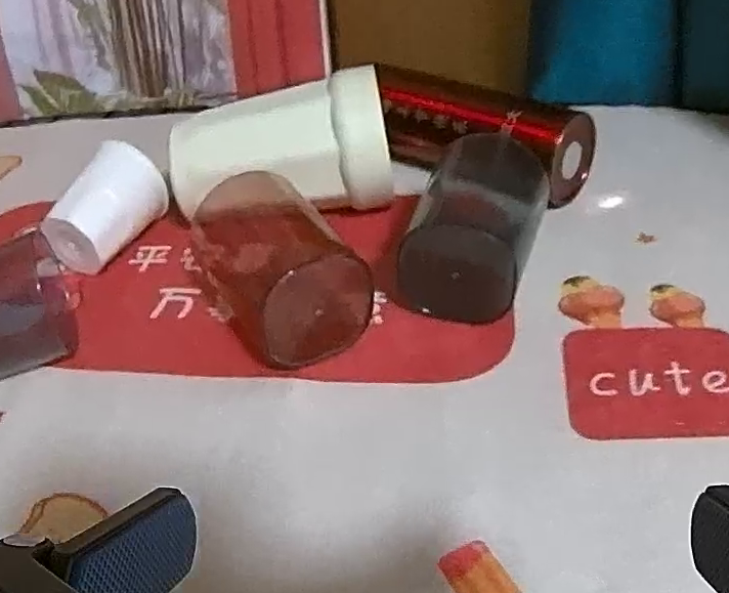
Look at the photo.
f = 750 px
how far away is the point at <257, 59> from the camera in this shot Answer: about 83.4cm
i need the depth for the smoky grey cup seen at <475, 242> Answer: about 36.4cm
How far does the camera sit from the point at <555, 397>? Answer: about 34.4cm
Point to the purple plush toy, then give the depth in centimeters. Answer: not found
